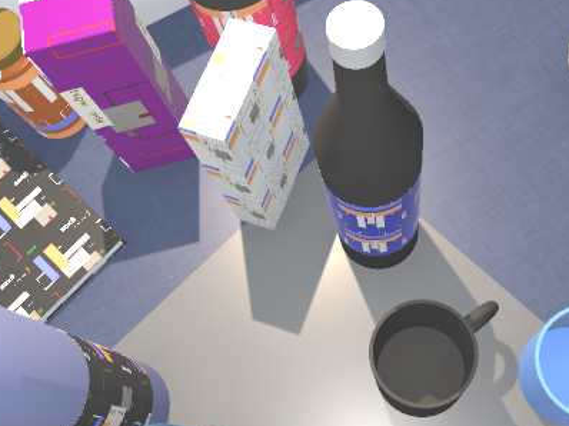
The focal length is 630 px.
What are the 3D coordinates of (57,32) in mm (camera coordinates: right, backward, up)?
(-166, -496, 133)

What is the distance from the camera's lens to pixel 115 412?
18.61 inches

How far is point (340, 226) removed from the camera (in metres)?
0.523

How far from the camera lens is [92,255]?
635 millimetres

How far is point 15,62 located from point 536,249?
0.501m

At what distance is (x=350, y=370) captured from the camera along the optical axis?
21.92 inches

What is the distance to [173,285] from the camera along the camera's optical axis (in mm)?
622

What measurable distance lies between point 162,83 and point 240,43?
0.130 meters

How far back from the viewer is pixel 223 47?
1.601ft

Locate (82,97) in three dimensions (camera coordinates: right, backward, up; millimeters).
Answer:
(-167, -552, 95)

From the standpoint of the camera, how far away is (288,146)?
589mm

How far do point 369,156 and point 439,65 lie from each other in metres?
0.307

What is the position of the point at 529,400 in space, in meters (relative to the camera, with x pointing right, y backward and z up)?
(0.206, -0.510, -0.158)

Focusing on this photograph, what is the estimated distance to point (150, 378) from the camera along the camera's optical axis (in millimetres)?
553

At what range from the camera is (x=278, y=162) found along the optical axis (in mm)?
576
